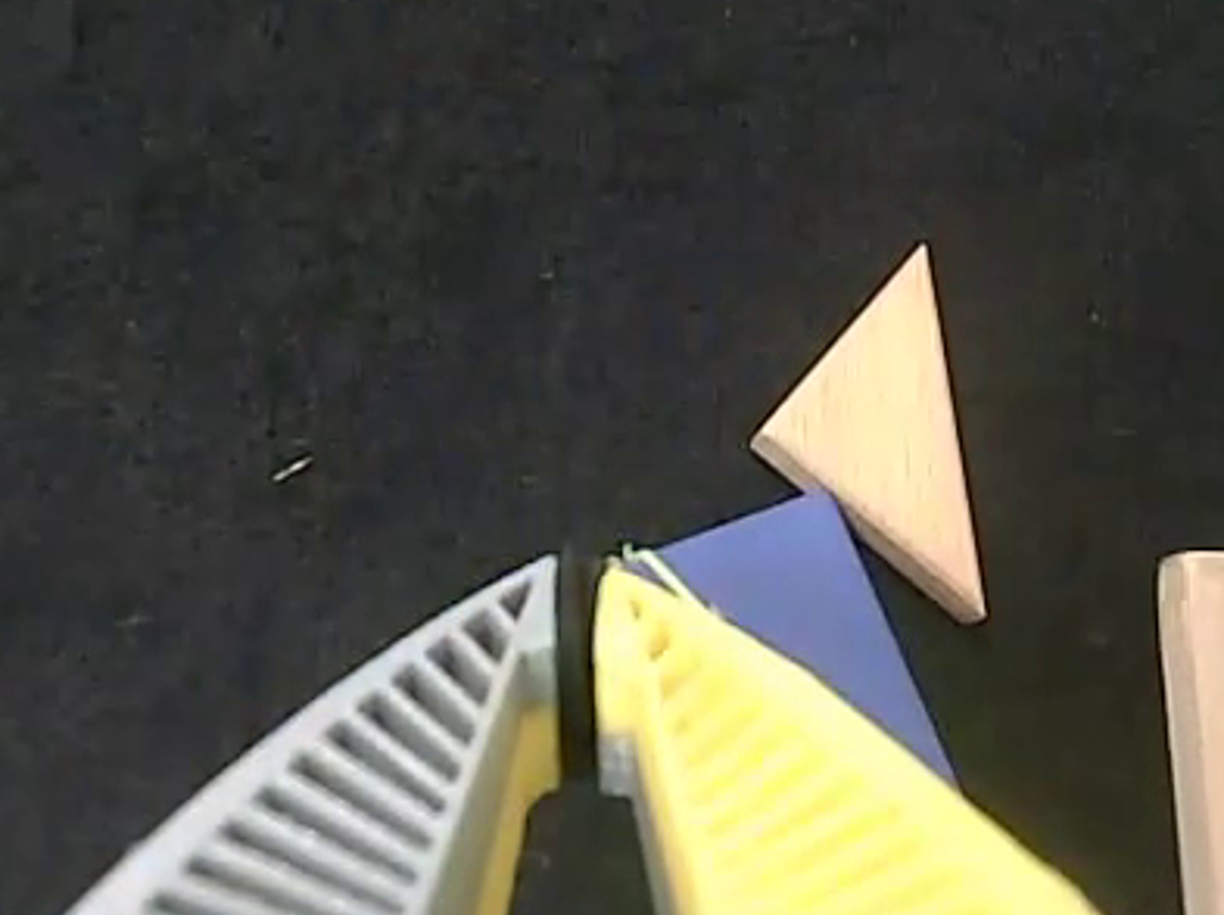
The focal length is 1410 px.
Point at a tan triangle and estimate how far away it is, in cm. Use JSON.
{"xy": [864, 431], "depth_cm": 17.4}
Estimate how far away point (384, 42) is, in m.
0.193
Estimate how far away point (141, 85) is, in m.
0.186
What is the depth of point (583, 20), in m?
0.198
